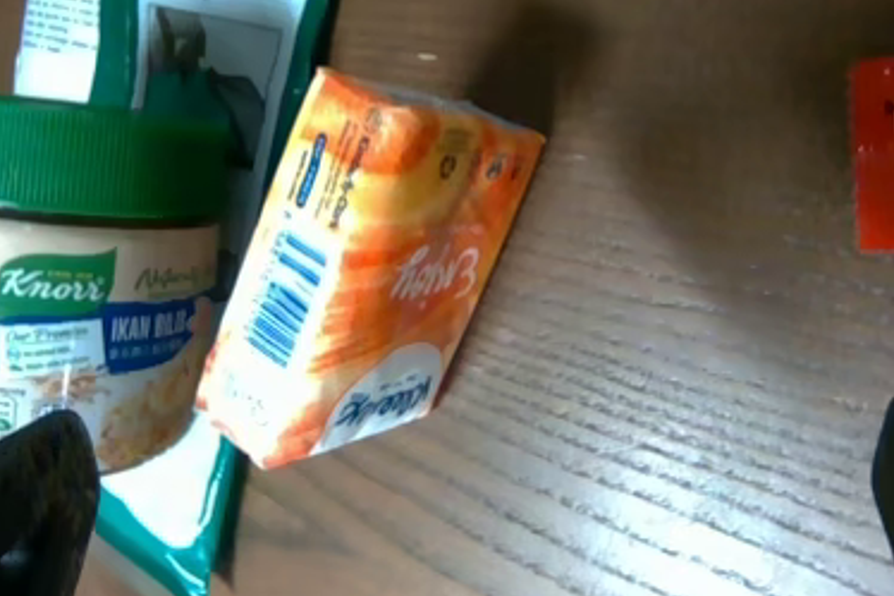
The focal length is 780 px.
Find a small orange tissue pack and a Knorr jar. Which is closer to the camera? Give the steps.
Small orange tissue pack: pixel (407, 171), depth ≈ 13.6 cm
Knorr jar: pixel (65, 319), depth ≈ 16.7 cm
Depths: 13.6 < 16.7
Closer to the camera: small orange tissue pack
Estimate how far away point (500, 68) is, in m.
0.181
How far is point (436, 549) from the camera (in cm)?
18.7
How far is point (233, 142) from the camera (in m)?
0.210
